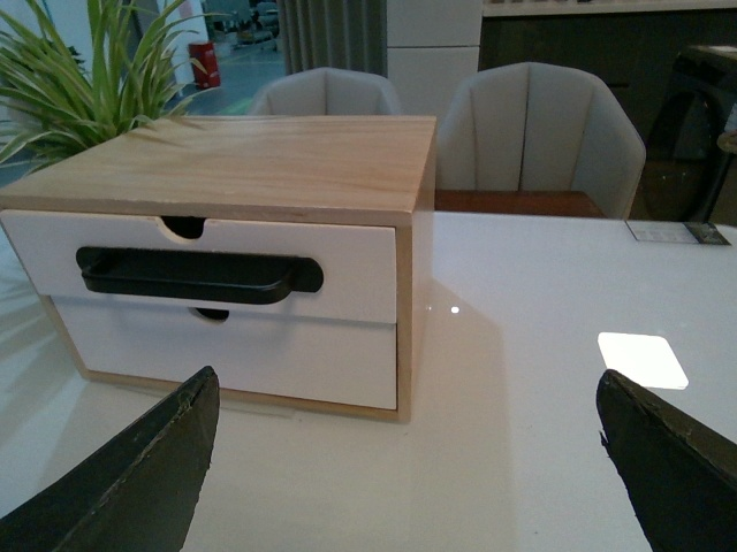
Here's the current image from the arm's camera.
Looking through the camera, the drawer at [358, 257] is about 32.2 cm away.
Along the camera's viewing axis, the spot at [386, 228] is 30.7 cm out.
Relative to the camera, the spot at [541, 79] is deeper than the spot at [379, 474] by 73.6 cm.
